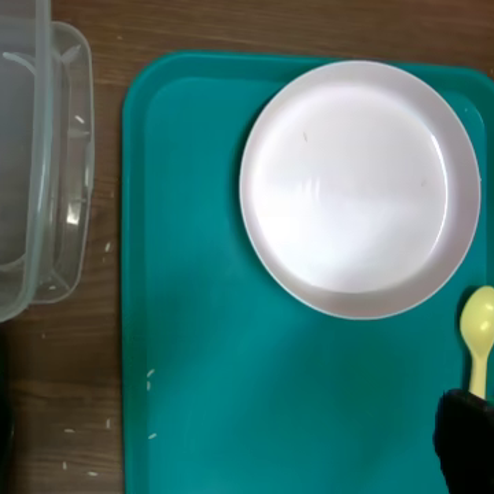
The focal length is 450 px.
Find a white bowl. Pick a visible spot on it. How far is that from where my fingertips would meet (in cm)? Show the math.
Where the fingertips would meet: pixel (220, 406), depth: about 9.5 cm
White bowl: pixel (358, 183), depth: about 33.9 cm
Forward = object depth - fingertip depth = 33.9 - 9.5 = 24.4 cm
Right of the fingertips: about 10.3 cm
Down from the fingertips: about -8.4 cm
Straight-line distance = sqrt(forward^2 + right^2 + down^2) = sqrt(24.4^2 + 10.3^2 + (-8.4)^2) = 27.8 cm
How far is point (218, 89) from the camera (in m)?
0.323
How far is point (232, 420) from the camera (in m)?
0.327
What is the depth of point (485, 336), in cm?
34.7
